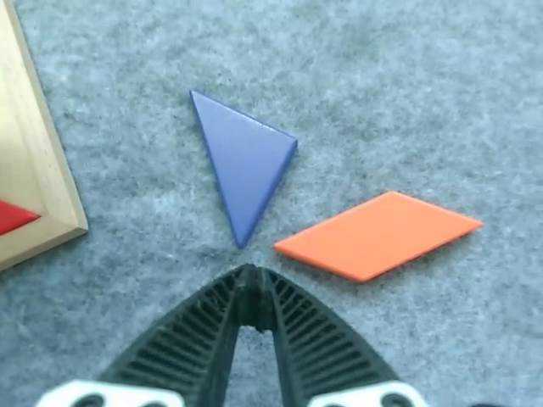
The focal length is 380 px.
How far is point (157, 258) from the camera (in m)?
0.14
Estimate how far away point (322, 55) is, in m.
0.16
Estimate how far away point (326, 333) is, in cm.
9.6
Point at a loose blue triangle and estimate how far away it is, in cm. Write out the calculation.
Position in the image: (246, 165)
Edges: (213, 169), (296, 144)
Apparent size = √((296 - 213)² + (169 - 144)²) = 87 px
True size ≈ 3.2 cm
Distance from the camera = focal length · true size / apparent size = 380 · 3.2 / 87 = 14.0 cm
